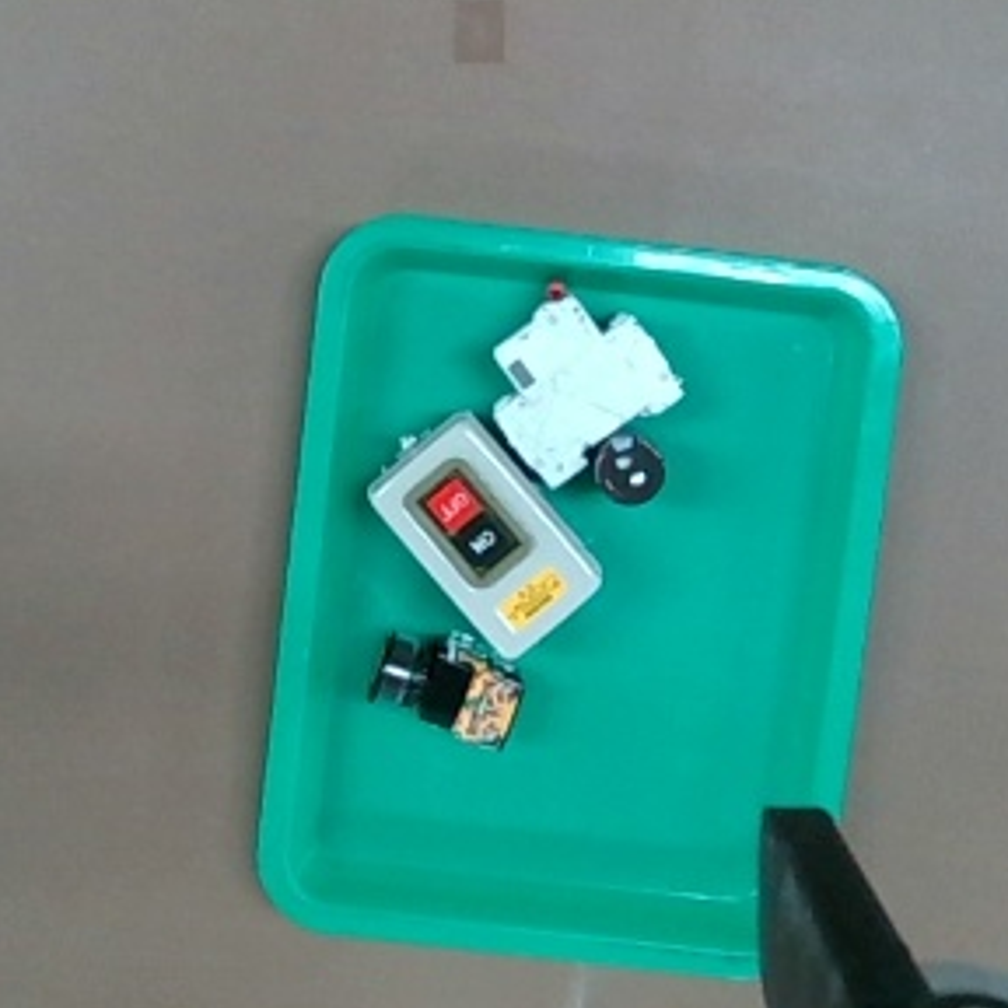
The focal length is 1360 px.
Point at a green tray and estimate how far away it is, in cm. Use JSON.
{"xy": [694, 694], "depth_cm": 64.0}
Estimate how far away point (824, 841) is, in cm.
13.8
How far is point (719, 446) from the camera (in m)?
0.63
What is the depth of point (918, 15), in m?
0.62
